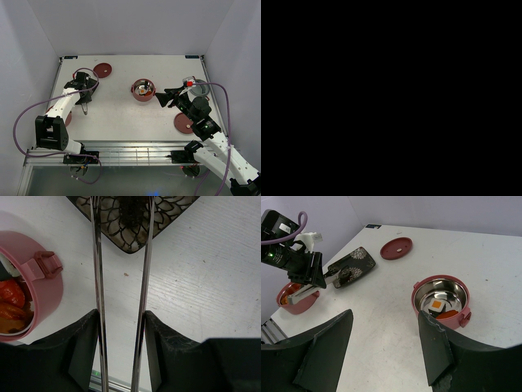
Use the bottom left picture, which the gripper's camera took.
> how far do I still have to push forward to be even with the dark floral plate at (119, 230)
Around 9.8 cm forward.
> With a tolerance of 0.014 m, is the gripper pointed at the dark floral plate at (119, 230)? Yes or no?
no
